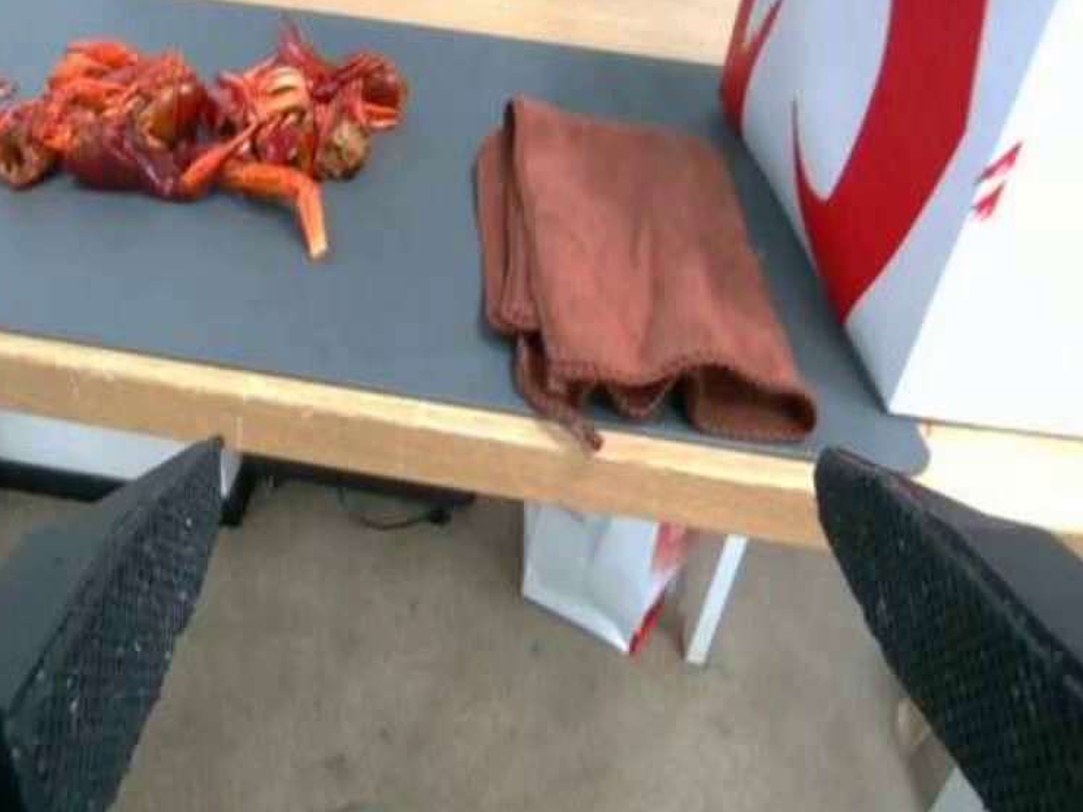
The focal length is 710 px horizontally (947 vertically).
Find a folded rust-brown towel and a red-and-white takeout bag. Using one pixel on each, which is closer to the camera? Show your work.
Folded rust-brown towel: at (624, 259), depth: about 32.4 cm
Red-and-white takeout bag: at (979, 149), depth: about 24.5 cm
Compare the depths: 24.5 < 32.4
Closer: red-and-white takeout bag
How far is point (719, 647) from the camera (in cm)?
112.3
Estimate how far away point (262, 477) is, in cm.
129.7
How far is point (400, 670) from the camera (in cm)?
106.5
